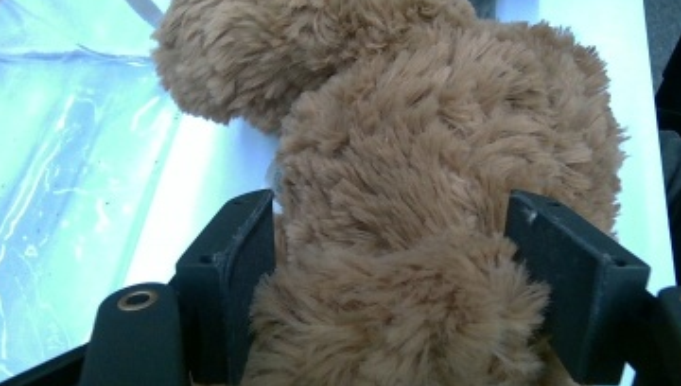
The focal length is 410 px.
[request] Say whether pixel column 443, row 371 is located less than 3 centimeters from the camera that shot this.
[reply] nope
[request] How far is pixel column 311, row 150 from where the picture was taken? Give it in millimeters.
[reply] 135 millimeters
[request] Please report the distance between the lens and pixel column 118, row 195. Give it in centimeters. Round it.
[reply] 27 centimeters
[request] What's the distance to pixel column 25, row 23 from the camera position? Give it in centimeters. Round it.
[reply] 34 centimeters
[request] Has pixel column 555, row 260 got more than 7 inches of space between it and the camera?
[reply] nope
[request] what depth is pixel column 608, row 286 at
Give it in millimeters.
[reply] 68 millimeters
